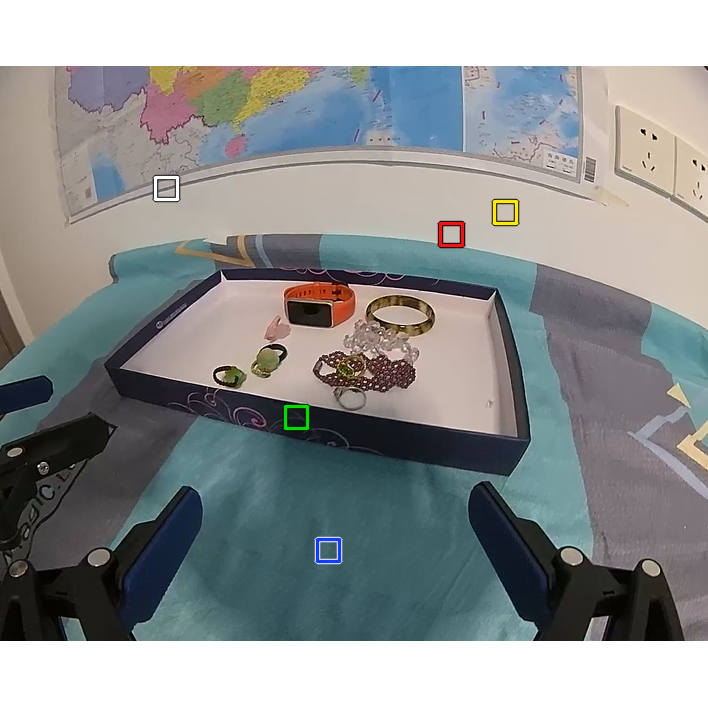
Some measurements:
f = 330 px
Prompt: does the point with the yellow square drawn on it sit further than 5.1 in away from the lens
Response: yes

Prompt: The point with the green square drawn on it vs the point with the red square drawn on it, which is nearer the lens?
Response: the point with the green square drawn on it

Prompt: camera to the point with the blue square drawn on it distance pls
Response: 5.2 in

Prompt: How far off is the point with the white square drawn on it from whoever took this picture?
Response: 16.2 in

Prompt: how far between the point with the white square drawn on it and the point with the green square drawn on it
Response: 18.2 in

